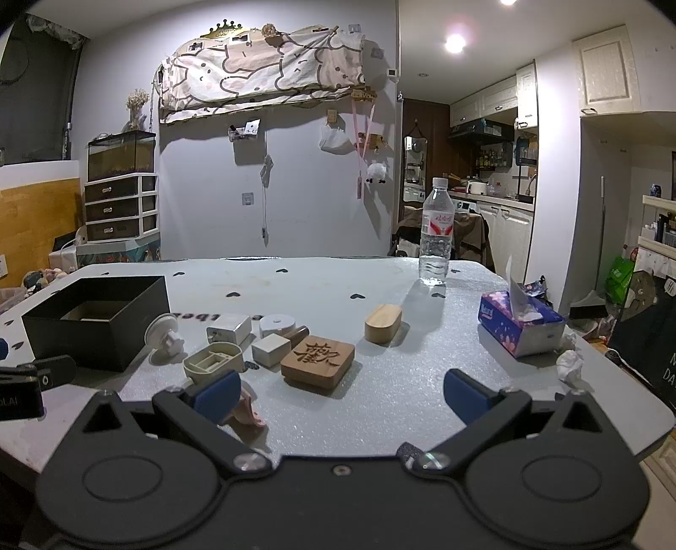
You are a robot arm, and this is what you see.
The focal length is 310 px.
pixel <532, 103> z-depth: 159 centimeters.
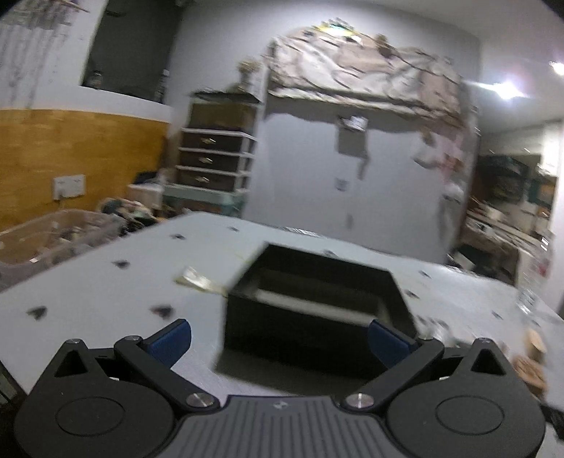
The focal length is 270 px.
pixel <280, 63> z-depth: 120 centimeters.
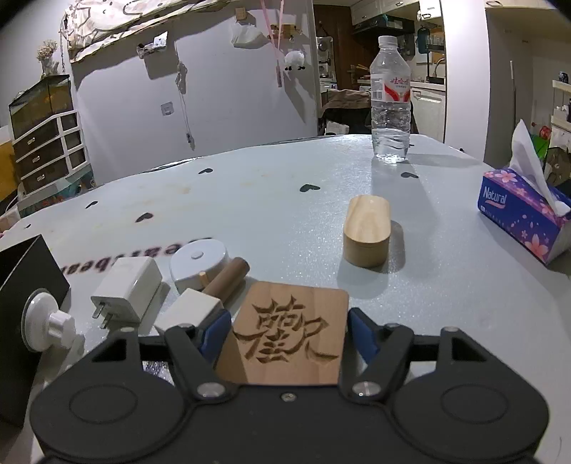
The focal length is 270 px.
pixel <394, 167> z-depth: 39 centimeters.
